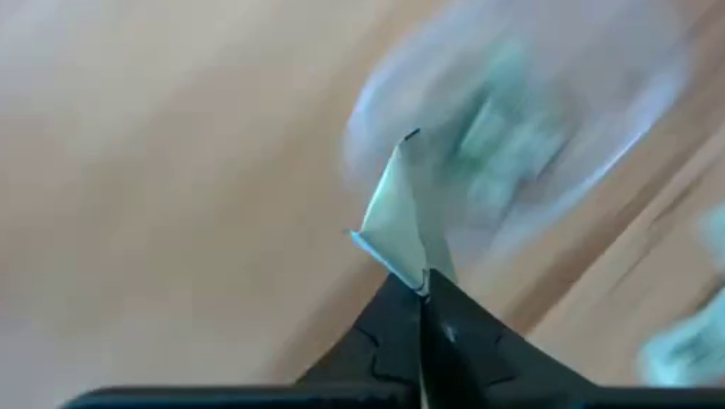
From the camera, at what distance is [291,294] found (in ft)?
0.783

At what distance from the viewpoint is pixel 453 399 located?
0.238ft

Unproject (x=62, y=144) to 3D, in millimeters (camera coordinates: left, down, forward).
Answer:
(155, -31, 243)

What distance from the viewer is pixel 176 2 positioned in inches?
10.11

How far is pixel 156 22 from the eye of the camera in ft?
0.835

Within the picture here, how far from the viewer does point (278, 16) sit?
10.18 inches

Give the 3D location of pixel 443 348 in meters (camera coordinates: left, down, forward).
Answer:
(-0.014, 0.024, 0.077)

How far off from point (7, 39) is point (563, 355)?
13.26 inches

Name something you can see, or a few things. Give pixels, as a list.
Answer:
- packet [397,217]

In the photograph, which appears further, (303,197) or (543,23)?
(543,23)

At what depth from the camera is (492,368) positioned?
0.062 metres

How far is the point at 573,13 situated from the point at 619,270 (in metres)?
0.150

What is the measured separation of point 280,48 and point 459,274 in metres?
0.156

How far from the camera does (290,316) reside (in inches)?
9.34

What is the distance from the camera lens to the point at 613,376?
0.788 ft

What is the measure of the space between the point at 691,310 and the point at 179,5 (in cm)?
32.7
